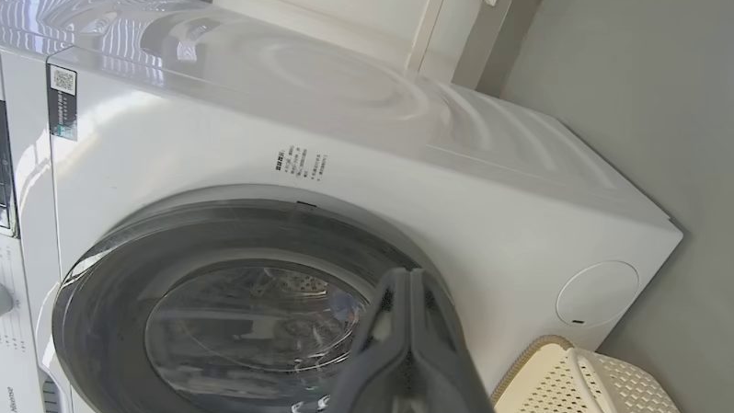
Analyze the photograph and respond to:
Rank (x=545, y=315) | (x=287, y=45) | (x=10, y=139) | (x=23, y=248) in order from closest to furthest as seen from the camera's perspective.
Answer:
1. (x=10, y=139)
2. (x=23, y=248)
3. (x=545, y=315)
4. (x=287, y=45)

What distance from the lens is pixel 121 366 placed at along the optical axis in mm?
540

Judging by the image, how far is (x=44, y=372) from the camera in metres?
0.563

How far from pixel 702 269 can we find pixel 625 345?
0.144 metres

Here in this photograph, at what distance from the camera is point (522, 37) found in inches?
40.85

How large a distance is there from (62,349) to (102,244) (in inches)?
5.84

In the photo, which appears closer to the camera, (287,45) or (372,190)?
(372,190)

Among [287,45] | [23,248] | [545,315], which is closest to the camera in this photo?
[23,248]

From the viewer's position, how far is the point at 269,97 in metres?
0.445

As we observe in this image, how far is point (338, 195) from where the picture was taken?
0.445 metres

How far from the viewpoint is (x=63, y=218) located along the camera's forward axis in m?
0.449

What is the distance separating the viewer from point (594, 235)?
0.479m

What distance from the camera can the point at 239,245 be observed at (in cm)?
44.0

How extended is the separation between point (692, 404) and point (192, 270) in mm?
550

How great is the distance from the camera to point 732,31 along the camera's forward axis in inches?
19.89

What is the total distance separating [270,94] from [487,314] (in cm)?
35.2

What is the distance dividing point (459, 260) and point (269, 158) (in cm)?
22.9

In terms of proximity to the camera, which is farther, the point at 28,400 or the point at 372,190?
the point at 28,400

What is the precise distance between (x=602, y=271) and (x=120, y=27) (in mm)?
597

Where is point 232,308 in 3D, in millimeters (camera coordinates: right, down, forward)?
(-161, 123, 548)

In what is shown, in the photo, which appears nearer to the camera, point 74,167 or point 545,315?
point 74,167

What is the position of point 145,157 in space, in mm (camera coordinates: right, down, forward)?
(-200, -44, 418)

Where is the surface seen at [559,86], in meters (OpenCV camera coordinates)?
(0.385, -0.239, 0.876)
